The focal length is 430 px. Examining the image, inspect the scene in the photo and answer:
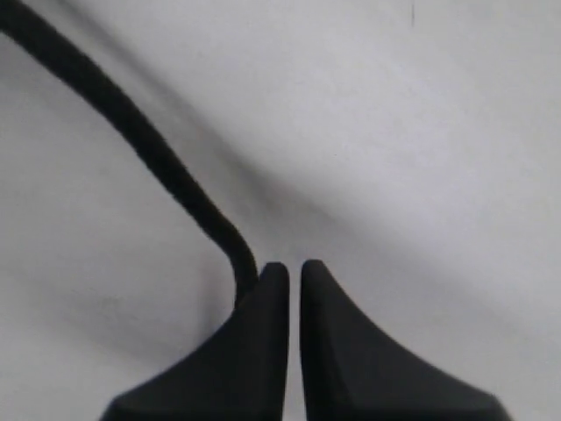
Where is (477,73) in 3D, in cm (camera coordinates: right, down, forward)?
(6.9, -4.2, 15.2)

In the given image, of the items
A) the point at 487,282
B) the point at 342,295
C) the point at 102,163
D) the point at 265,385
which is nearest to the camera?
the point at 265,385

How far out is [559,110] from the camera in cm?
15.9

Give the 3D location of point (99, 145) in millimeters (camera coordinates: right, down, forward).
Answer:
(-60, -16, 146)

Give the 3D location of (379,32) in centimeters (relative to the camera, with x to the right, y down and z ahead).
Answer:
(3.3, -5.3, 14.5)

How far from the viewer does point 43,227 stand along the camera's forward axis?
15.2cm

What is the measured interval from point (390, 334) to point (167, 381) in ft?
0.436

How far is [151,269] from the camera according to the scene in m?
0.160

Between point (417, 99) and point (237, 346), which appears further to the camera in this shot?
point (417, 99)

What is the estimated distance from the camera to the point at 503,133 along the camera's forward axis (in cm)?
15.9

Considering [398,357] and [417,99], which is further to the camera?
[417,99]

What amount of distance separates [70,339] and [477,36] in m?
0.183

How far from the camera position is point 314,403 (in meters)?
0.087

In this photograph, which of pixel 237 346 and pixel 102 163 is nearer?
pixel 237 346

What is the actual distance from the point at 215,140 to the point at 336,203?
0.049m

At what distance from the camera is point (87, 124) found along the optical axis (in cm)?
14.4

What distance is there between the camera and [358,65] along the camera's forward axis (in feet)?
0.482

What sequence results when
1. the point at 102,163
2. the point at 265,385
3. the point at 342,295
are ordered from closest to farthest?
the point at 265,385 → the point at 342,295 → the point at 102,163

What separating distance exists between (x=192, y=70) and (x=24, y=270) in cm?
9.3

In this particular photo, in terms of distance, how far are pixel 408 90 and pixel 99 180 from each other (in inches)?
4.37

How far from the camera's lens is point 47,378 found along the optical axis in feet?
0.550

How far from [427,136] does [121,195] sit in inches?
4.35

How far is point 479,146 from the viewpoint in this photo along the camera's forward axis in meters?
0.159
